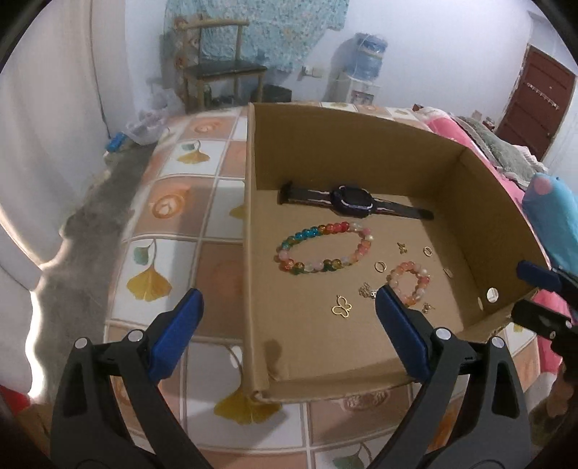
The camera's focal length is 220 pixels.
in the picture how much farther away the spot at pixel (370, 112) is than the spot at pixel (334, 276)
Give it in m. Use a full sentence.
How much farther the spot at pixel (370, 112) is than the spot at pixel (334, 276) from the camera: 0.299 m.
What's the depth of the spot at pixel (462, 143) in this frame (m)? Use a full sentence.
The spot at pixel (462, 143) has a depth from the camera of 0.456 m.
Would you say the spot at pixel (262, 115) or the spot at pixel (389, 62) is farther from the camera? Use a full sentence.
Of the pair the spot at pixel (262, 115) and the spot at pixel (389, 62), the one farther out is the spot at pixel (389, 62).
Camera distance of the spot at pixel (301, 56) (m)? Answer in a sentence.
The camera's distance to the spot at pixel (301, 56) comes out to 1.382 m.
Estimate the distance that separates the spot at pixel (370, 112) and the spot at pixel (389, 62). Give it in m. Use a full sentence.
A string stretched from the spot at pixel (370, 112) to the spot at pixel (389, 62) would measure 1.567 m.
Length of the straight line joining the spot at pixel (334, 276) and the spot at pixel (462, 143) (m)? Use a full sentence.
The segment joining the spot at pixel (334, 276) and the spot at pixel (462, 143) has a length of 0.594 m.
